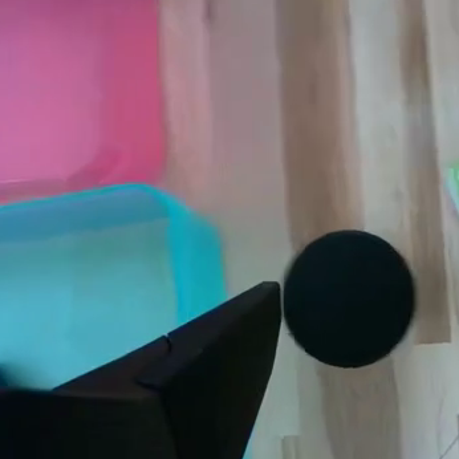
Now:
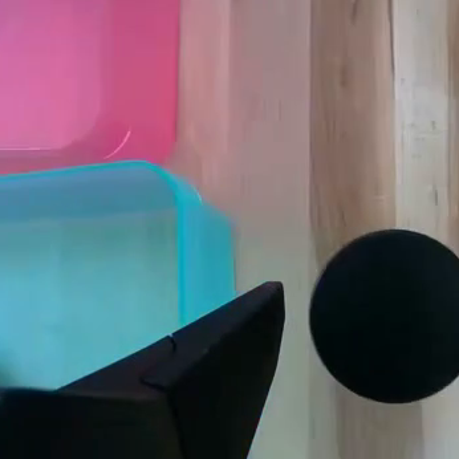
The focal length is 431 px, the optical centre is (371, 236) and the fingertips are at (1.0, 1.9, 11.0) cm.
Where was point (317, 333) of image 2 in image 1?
[291, 320]
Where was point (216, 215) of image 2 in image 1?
[205, 224]
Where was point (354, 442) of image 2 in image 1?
[338, 408]
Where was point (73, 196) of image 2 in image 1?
[75, 217]
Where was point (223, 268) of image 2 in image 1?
[214, 271]
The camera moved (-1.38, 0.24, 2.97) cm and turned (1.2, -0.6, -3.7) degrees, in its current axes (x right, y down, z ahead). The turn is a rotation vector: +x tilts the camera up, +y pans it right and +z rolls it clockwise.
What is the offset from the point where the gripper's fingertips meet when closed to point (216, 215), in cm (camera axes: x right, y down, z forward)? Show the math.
Match in image 1: (205, 224)
Lens distortion: small
Without the rotation = (205, 224) rotated by (-1.2, 0.6, 3.7) degrees = (211, 223)
Disparity in y = 223 - 215 = 8 px, too small to triangulate
Estimated depth ≈ 21.5 cm
Right of the camera = (x - centre x) * depth / focal length = (216 - 371) * 21.5 / 431 = -7.7 cm
Down from the camera = (y - centre y) * depth / focal length = (215 - 236) * 21.5 / 431 = -1.0 cm
From the fingertips = (right, down, depth) - fingertips = (-7.7, -1.0, 21.5) - (1.0, 1.9, 11.0) = (-8.7, -2.9, 10.5) cm
Is that point where the fingertips would close? no
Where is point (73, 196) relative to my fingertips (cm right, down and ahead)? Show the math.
Match in image 1: (75, 217)
Lens distortion: small, but there's too little parallax to triangulate reliably
Estimated depth ≈ 21.7 cm
Right of the camera ≈ -15.2 cm
Down from the camera ≈ -2.0 cm
From the fingertips = (right, down, depth) - fingertips = (-15.2, -2.0, 21.7) - (1.0, 1.9, 11.0) = (-16.2, -3.9, 10.7) cm
Is that point where the fingertips would close? no
